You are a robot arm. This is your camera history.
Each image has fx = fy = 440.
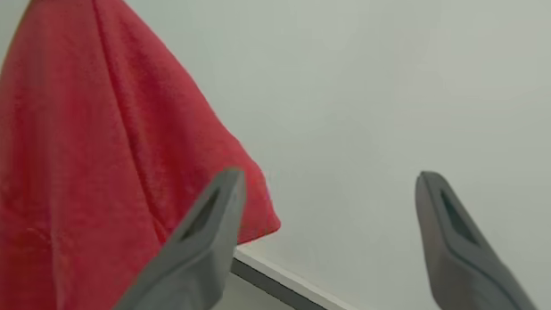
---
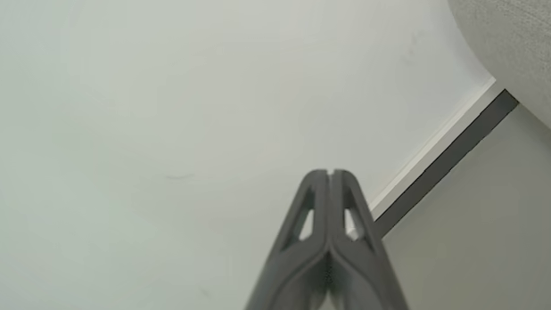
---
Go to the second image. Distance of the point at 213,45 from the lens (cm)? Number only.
58.1
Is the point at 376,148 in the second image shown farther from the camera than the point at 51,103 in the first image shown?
Yep
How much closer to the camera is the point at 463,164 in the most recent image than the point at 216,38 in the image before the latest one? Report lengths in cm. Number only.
11.4
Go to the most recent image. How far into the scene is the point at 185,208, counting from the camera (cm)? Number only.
72.1
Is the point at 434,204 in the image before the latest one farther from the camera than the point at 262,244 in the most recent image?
Nope
